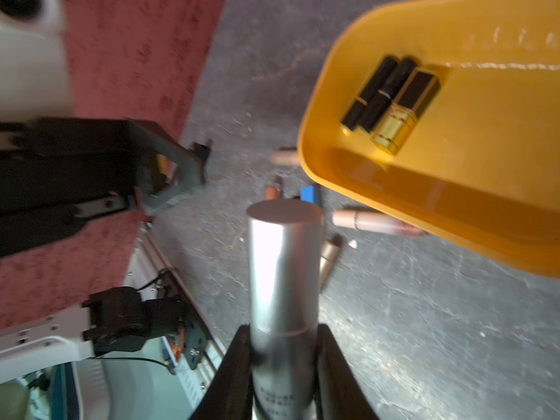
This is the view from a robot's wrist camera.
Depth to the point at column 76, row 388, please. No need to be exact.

60cm

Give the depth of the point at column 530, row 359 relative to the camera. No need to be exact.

17cm

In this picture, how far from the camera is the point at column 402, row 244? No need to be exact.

24cm

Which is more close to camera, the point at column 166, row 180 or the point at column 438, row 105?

the point at column 166, row 180

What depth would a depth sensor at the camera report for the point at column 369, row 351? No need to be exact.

24cm

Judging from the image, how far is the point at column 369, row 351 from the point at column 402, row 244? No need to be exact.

11cm

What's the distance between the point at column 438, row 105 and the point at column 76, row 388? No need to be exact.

91cm

